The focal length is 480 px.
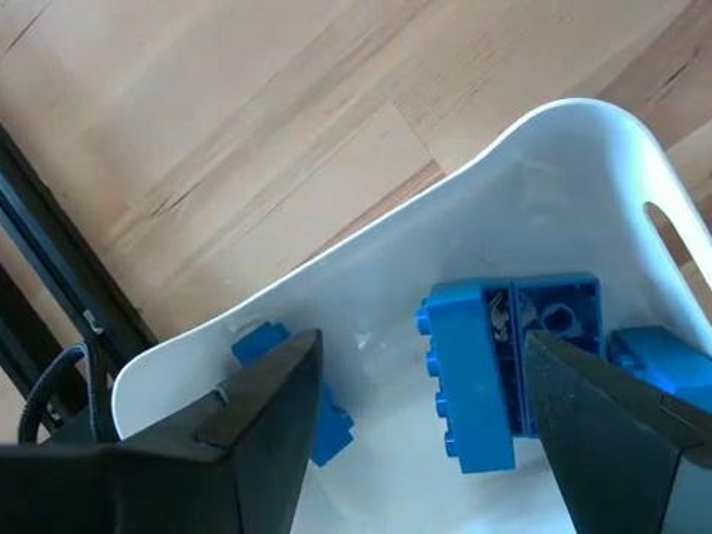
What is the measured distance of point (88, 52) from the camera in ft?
0.81

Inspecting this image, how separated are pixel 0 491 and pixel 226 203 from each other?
212 mm

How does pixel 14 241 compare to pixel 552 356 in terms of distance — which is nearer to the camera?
pixel 552 356

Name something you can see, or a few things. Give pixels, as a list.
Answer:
- blue bin (607, 149)

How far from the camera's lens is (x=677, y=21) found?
0.18 m

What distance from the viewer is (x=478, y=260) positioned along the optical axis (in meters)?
0.21

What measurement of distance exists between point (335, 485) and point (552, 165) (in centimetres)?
18.5

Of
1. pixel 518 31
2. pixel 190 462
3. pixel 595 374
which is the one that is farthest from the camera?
pixel 518 31

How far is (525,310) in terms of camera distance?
0.18 m

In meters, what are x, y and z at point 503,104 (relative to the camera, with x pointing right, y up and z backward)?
(0.062, 0.069, -0.199)

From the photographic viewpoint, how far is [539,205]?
20.0 cm

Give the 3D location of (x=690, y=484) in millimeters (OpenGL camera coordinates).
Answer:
(40, -26, -54)

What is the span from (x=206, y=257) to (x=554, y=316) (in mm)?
167

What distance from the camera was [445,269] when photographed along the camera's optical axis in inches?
8.44

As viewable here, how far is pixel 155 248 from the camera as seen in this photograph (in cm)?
25.5

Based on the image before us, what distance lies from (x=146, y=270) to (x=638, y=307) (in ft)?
0.78

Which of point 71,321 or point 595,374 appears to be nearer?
point 595,374

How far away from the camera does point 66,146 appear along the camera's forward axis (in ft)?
0.85
